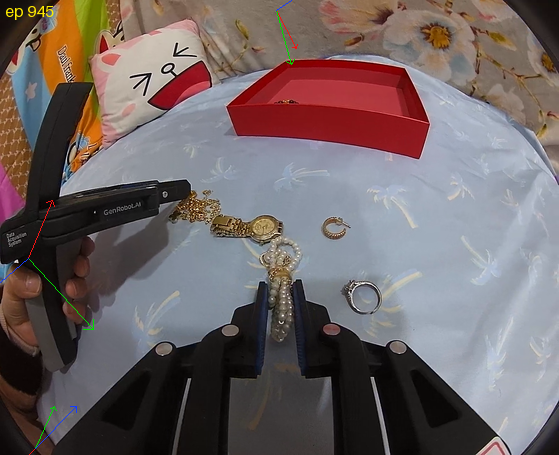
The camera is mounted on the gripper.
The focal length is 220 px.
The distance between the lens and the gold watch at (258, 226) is 16.0 centimeters.
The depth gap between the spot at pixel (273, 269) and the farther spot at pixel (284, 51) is 28.1 centimeters.
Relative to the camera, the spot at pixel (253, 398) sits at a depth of 9.3 centimeters.
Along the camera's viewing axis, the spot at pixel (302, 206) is 17.5 centimeters out.
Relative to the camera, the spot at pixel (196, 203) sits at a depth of 19.3 centimeters.
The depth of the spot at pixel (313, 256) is 14.4 centimeters.
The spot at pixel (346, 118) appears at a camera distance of 19.9 centimeters.
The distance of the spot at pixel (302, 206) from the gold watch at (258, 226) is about 4.1 centimeters.
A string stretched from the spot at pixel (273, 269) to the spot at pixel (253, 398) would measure 8.0 centimeters.
